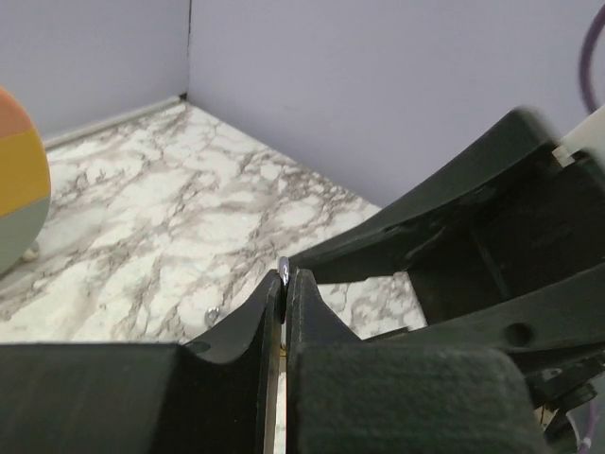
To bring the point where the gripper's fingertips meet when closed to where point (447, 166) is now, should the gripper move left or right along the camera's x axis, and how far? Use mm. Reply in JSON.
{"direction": "right", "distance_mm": 68}

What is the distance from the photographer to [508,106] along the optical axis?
56.8cm

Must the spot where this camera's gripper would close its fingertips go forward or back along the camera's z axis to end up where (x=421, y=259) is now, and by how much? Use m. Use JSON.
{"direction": "forward", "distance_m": 0.040}

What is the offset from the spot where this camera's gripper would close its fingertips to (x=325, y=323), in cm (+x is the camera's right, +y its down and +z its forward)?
(1.2, 0.3, -6.1)

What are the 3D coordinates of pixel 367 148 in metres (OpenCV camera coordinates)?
(0.118, -0.162, 0.714)

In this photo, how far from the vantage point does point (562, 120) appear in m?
0.542

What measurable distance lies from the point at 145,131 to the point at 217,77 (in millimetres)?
214

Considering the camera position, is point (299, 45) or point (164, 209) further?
point (299, 45)

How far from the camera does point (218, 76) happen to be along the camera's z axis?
80.0 centimetres

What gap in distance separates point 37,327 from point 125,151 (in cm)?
34.7

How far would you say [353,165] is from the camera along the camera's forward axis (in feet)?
2.455

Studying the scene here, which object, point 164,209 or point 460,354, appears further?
point 164,209

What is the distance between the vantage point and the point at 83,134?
644 mm

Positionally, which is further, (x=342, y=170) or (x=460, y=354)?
(x=342, y=170)

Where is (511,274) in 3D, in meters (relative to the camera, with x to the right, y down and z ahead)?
(0.085, 0.018, 0.151)

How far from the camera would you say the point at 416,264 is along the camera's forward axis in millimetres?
193

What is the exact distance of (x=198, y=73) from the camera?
822mm

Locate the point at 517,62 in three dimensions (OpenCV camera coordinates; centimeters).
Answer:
(30.9, -24.7, 53.5)

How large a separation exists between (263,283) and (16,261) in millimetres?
419

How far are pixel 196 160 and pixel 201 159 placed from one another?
0.034ft

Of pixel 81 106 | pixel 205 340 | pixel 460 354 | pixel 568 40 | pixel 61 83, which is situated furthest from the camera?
pixel 81 106

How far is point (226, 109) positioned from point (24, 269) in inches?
21.04

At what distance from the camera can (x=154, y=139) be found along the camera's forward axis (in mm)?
687

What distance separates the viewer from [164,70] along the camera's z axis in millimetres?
767

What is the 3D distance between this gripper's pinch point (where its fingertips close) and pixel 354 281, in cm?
5.0

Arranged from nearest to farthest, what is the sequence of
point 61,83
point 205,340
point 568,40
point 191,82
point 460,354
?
point 460,354 → point 205,340 → point 568,40 → point 61,83 → point 191,82

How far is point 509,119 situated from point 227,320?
131mm
